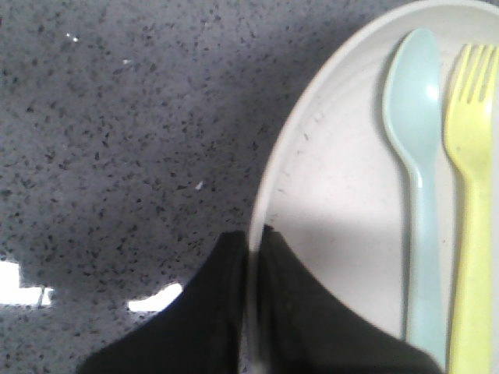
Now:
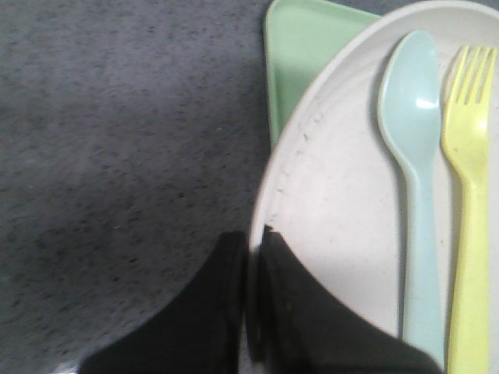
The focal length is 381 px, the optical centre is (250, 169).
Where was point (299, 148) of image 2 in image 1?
moved
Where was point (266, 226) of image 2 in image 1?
moved
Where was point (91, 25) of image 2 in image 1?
out of view
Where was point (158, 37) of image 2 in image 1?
out of view
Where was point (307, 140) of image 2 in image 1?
moved
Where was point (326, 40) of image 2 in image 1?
out of view
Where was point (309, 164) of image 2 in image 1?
moved
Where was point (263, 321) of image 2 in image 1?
on the gripper
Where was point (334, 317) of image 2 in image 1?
on the gripper
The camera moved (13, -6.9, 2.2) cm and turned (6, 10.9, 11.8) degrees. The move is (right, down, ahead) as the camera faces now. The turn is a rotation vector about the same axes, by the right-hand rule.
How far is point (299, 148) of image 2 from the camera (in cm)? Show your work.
In image 1: it moved, so can't triangulate
Depth by eye ≈ 13.8 cm
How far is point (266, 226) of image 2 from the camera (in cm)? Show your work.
In image 1: it moved, so can't triangulate
Depth by eye ≈ 12.2 cm
